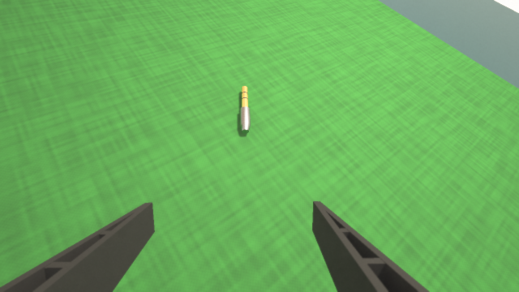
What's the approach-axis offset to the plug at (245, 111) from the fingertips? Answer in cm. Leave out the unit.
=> 11.6
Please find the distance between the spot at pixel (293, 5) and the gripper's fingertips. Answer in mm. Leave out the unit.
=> 367
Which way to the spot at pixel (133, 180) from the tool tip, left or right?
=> left
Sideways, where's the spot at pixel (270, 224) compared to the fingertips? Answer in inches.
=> 0.8 to the right
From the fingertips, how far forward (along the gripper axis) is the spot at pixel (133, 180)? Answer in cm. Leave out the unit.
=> 6.5
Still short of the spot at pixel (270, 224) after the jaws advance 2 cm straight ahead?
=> yes
